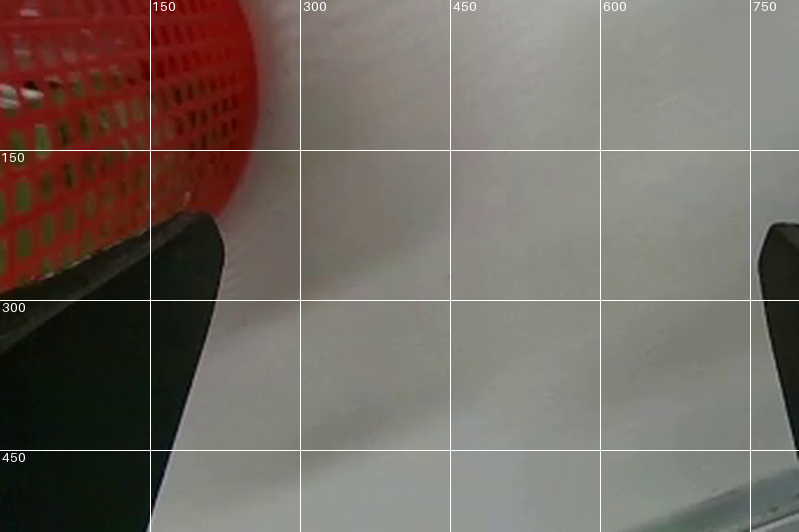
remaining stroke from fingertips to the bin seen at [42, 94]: 6.4 centimeters
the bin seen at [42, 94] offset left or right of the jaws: left by 11.1 centimeters
